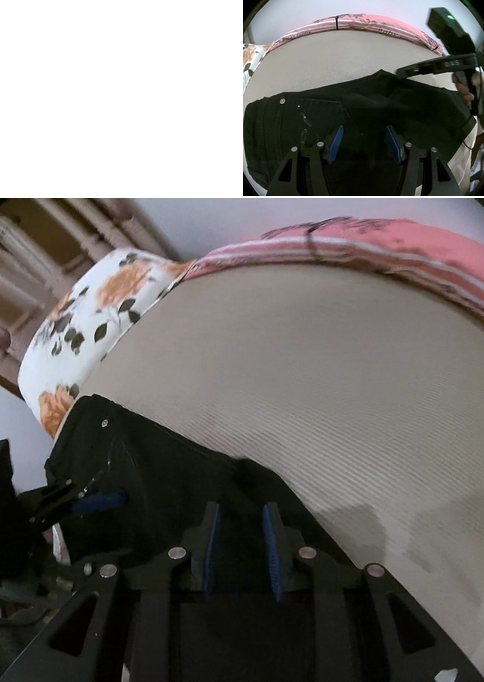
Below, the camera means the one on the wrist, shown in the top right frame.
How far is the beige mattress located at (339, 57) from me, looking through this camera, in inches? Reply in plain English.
In this image, the depth of the beige mattress located at (339, 57) is roughly 8.4 inches.
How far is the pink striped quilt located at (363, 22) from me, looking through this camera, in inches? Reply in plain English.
In this image, the depth of the pink striped quilt located at (363, 22) is roughly 11.1 inches.
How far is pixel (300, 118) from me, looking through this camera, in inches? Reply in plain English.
In this image, the depth of pixel (300, 118) is roughly 4.5 inches.
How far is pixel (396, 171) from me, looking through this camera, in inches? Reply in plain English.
In this image, the depth of pixel (396, 171) is roughly 3.9 inches.
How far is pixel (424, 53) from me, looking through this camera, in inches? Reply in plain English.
In this image, the depth of pixel (424, 53) is roughly 13.4 inches.
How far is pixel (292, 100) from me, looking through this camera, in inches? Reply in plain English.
In this image, the depth of pixel (292, 100) is roughly 4.8 inches.
